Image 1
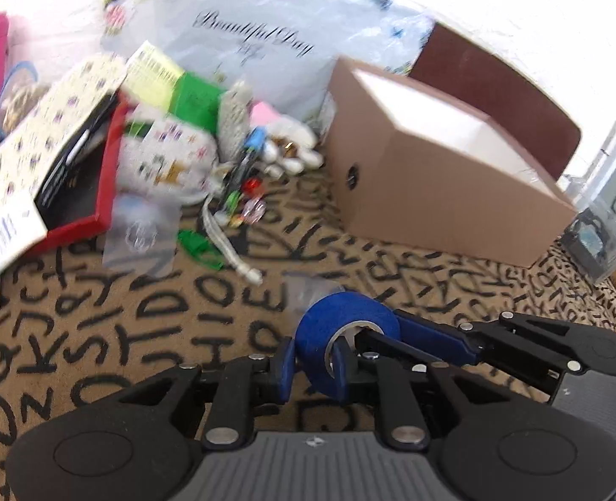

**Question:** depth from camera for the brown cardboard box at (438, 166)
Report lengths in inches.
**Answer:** 9.4

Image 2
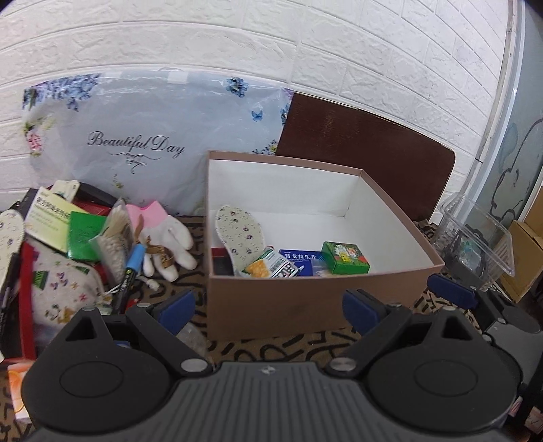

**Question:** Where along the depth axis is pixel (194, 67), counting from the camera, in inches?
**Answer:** 12.8

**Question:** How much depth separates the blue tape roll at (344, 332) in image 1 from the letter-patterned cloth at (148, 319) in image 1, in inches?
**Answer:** 1.5

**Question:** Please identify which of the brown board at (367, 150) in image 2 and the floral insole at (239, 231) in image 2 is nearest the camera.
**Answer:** floral insole

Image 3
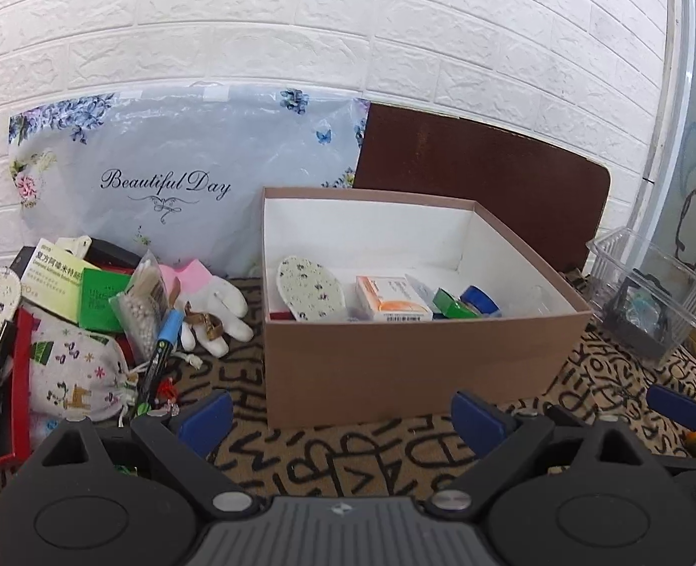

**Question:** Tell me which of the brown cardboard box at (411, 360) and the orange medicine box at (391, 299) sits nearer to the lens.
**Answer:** brown cardboard box

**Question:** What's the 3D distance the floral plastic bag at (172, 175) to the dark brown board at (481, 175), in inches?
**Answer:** 16.3

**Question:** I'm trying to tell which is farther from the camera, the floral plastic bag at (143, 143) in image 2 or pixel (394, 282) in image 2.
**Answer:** floral plastic bag at (143, 143) in image 2

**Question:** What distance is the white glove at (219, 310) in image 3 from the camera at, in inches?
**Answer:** 15.3

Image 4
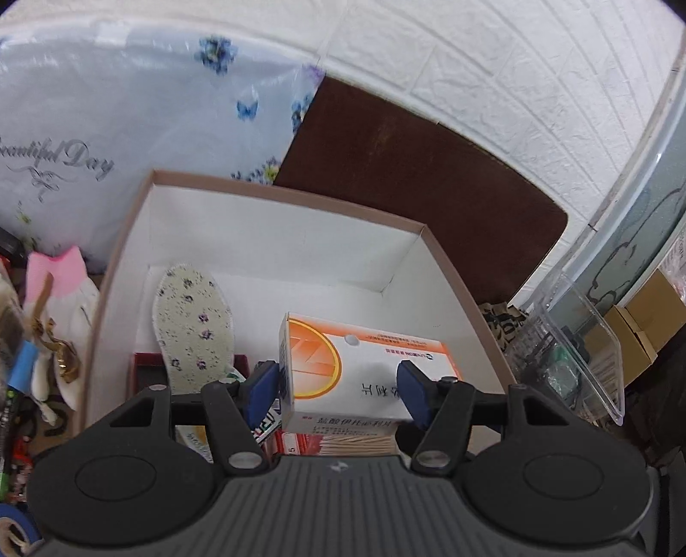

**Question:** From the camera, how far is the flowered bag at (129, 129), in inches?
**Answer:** 7.7

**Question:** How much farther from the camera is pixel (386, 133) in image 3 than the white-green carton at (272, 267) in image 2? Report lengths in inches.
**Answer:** 4.7

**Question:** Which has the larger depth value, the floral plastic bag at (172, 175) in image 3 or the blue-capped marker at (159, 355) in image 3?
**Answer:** floral plastic bag

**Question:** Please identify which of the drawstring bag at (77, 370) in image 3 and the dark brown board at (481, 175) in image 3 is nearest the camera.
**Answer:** drawstring bag

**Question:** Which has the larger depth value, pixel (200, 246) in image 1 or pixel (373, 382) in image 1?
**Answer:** pixel (200, 246) in image 1

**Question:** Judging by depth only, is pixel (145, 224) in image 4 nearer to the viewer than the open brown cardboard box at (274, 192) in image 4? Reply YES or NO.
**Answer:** YES.

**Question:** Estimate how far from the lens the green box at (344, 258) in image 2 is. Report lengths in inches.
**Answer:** 14.1

